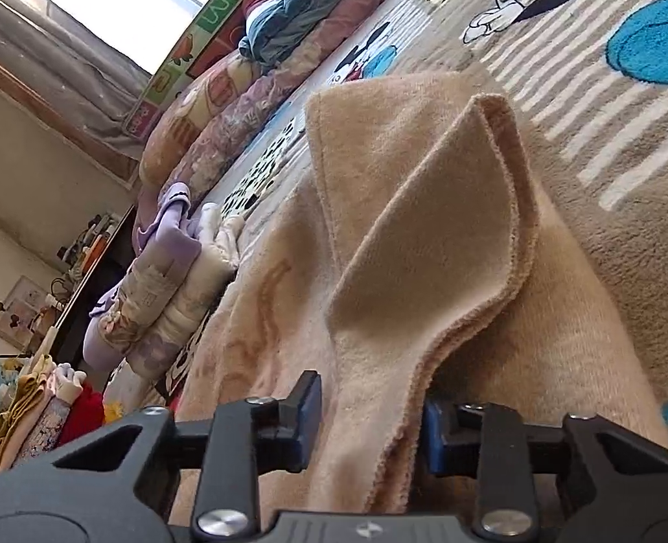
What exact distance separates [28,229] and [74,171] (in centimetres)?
47.2

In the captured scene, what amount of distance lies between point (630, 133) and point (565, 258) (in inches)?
2.83

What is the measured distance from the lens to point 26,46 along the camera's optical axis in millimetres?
1457

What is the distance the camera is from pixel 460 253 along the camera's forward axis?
0.17 m

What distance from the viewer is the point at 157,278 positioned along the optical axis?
53.6cm

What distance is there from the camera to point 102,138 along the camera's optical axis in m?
1.74

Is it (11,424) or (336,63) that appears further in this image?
(336,63)

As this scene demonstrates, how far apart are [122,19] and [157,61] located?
23.6 centimetres

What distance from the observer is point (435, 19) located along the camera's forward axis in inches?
20.78

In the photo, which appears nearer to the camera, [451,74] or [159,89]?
[451,74]

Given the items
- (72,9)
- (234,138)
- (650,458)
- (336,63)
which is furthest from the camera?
(72,9)

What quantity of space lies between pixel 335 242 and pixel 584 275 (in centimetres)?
14.3

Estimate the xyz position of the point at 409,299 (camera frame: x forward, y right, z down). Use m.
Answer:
(0.186, 0.029, 0.011)

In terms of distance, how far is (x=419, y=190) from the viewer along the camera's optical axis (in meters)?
0.17

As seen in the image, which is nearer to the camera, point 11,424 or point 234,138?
point 11,424

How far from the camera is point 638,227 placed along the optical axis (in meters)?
0.15

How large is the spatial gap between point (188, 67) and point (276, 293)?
5.153ft

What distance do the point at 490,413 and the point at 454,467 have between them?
13 mm

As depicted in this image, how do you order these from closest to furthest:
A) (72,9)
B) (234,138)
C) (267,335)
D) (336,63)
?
(267,335), (336,63), (234,138), (72,9)

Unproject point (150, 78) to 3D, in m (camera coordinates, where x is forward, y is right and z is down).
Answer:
(1.647, -0.709, -0.732)

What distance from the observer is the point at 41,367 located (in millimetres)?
609

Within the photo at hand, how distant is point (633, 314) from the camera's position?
0.13m

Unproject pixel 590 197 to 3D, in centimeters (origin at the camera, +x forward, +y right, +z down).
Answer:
(17.6, 10.5, -3.1)
